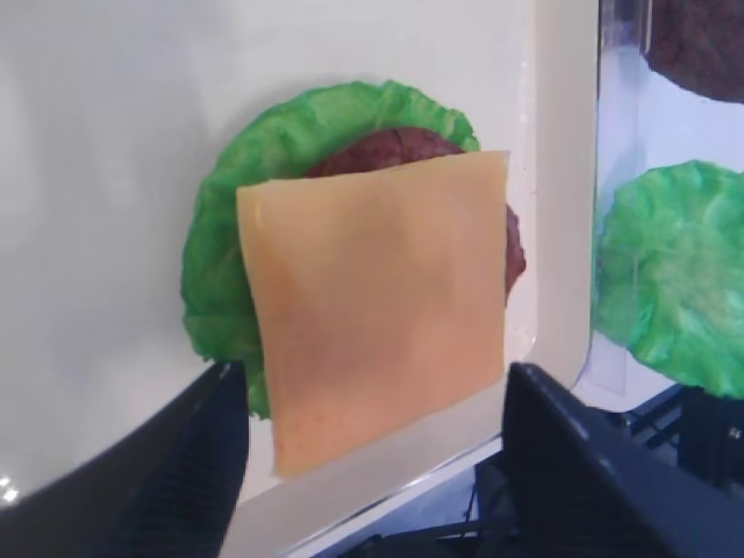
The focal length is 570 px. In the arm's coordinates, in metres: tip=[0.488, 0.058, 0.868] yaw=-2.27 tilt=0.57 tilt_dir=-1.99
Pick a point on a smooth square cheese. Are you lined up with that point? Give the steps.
Smooth square cheese: at (379, 302)
Where the gripper would land: (307, 335)
Gap right in the picture ~ 0.022 m
Gap up in the picture ~ 0.005 m
Picture right, in the arm's axes = (cos(yaw), sin(yaw)) = (cos(-2.27), sin(-2.27)) = (-0.644, -0.765)
Picture up, in the arm's axes = (-sin(yaw), cos(yaw)) = (0.765, -0.644)
Move = gap right * picture right + gap up * picture up = 0.022 * (-0.644, -0.765) + 0.005 * (0.765, -0.644) = (-0.010, -0.020) m
Target = tip + move = (0.488, 0.058) + (-0.010, -0.020) = (0.478, 0.038) m
Length of the move = sqrt((-0.010)**2 + (-0.020)**2) = 0.022 m
Lined up (within 0.02 m)? 0.022 >= 0.02, so no
